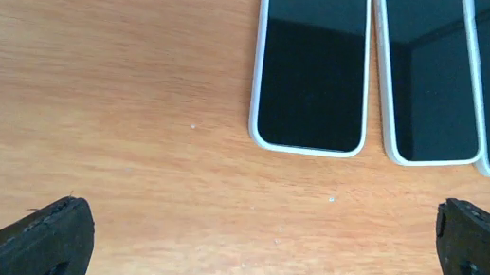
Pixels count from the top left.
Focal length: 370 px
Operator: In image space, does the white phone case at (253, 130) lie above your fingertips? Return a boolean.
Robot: True
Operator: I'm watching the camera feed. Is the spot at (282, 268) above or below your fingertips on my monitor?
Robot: Below
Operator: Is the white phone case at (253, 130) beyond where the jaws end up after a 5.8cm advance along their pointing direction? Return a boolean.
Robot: True
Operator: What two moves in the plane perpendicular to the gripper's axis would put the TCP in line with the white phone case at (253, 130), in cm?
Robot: Left: 0.8cm, then down: 4.6cm
